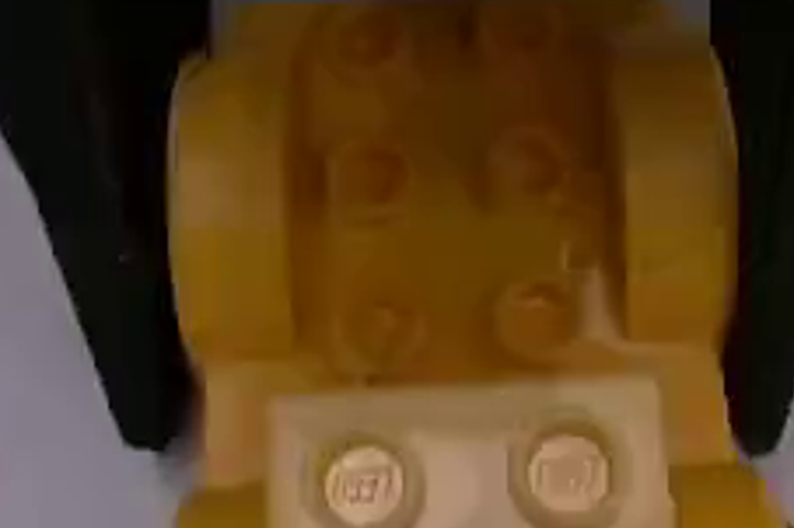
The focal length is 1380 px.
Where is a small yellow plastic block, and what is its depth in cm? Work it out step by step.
Location: (452, 211)
Opposite edges: (204, 472), (753, 472)
Apparent size = 753 - 204 = 549 px
Real size: about 5.1 cm
Depth = focal length * real size / apparent size = 1380 * 5.1 / 549 = 12.8 cm
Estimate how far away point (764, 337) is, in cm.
13.4
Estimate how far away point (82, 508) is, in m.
0.152
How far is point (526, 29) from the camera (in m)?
0.136
